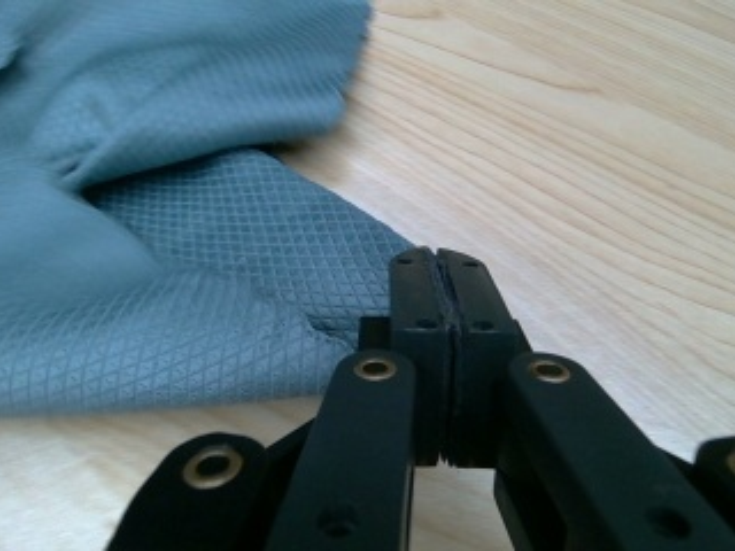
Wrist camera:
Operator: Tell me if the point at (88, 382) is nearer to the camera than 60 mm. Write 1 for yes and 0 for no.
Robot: 0
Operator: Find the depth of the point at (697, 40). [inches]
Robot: Approximately 7.2 in
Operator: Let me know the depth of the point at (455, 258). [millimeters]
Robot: Approximately 100 mm
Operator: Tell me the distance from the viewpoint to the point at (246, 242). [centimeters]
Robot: Approximately 10.6 cm
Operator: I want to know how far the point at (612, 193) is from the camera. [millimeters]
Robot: Approximately 151 mm
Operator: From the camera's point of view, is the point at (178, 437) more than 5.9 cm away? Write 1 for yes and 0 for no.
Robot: 1
